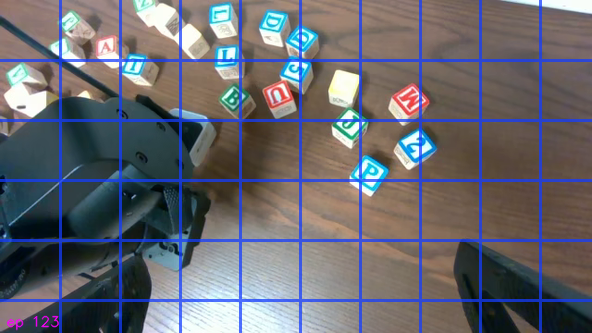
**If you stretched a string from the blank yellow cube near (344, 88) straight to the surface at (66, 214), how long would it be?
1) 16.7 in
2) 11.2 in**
2) 11.2 in

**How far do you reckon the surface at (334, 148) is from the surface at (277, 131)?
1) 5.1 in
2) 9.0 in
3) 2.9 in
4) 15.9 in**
3) 2.9 in

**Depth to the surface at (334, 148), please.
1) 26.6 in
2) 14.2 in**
2) 14.2 in

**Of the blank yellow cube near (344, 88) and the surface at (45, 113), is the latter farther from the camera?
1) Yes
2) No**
2) No

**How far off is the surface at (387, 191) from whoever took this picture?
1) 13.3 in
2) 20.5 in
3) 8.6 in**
1) 13.3 in

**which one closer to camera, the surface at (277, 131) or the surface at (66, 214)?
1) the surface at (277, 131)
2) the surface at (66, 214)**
2) the surface at (66, 214)

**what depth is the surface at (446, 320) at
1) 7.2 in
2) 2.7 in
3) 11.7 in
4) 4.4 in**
3) 11.7 in

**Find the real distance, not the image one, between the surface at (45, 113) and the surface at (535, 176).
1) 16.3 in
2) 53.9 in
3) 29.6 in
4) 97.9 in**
1) 16.3 in

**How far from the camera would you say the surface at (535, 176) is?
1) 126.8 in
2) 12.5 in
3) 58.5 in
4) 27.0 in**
2) 12.5 in

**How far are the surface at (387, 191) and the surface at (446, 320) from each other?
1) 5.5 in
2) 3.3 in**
1) 5.5 in

